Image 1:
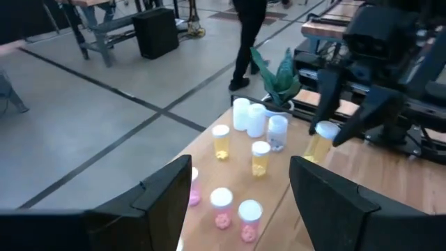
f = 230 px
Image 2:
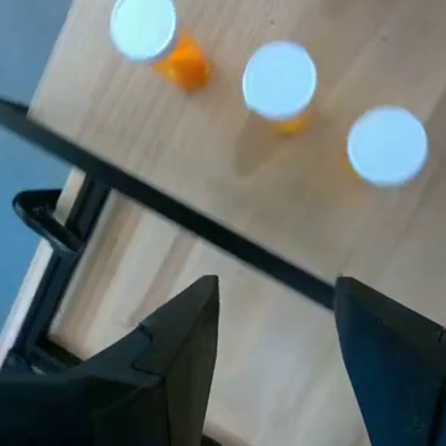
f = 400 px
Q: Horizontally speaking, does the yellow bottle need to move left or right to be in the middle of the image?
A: right
